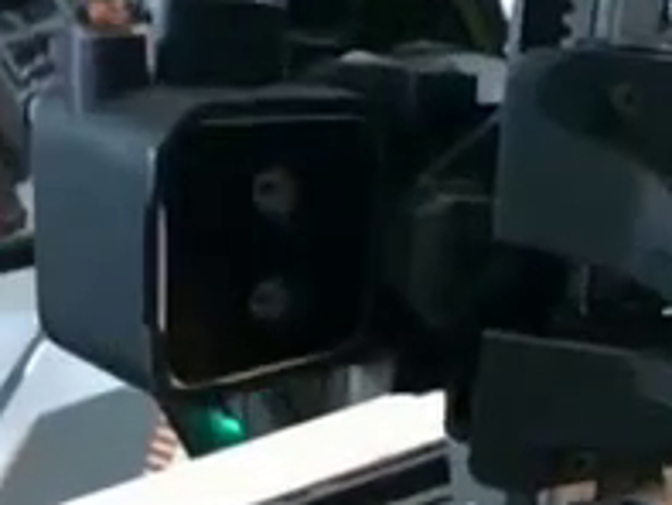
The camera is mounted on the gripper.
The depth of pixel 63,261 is 197 mm.
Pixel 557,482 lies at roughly 189 mm from the camera.
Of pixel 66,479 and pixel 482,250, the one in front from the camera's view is pixel 482,250.
